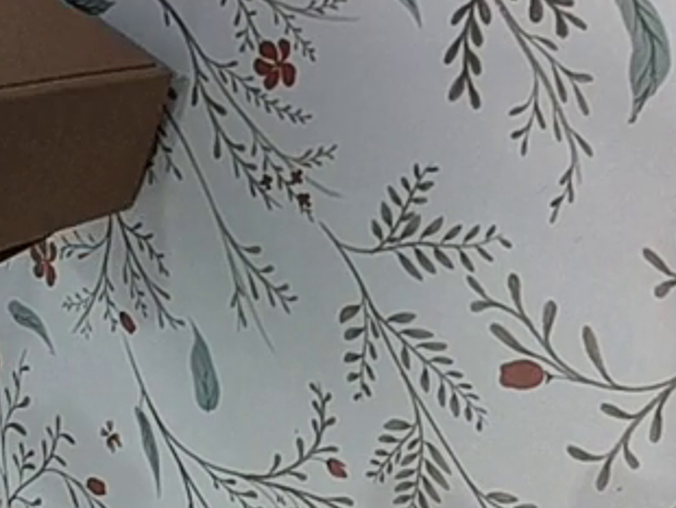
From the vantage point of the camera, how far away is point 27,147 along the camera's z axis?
18.0 cm

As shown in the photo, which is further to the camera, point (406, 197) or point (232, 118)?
point (232, 118)

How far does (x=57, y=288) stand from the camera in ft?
0.84

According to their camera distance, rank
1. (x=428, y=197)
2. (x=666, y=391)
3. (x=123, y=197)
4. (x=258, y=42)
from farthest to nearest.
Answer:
1. (x=123, y=197)
2. (x=258, y=42)
3. (x=428, y=197)
4. (x=666, y=391)

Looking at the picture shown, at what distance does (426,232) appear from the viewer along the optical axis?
0.18m

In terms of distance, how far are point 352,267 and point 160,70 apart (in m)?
0.08

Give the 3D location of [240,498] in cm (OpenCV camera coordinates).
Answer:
(-2.8, 7.5, 22.0)

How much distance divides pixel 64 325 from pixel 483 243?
0.16m

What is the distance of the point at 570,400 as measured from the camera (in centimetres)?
16.4

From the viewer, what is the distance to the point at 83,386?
10.02 inches

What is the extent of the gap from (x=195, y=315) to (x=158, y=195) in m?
0.04

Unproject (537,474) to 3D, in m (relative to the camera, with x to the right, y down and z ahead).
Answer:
(0.049, 0.052, 0.170)

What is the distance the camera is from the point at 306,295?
20.0 centimetres

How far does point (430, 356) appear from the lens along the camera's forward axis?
0.597 feet

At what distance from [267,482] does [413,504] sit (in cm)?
4.8

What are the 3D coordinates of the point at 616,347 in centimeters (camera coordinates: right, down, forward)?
(6.2, 2.1, 15.8)

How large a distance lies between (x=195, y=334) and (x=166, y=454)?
1.81 inches

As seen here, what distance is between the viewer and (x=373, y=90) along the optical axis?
0.18 metres

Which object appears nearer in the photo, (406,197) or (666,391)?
(666,391)

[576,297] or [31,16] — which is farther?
[31,16]

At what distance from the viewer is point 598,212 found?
0.514 ft

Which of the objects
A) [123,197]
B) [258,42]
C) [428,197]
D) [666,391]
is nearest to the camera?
[666,391]
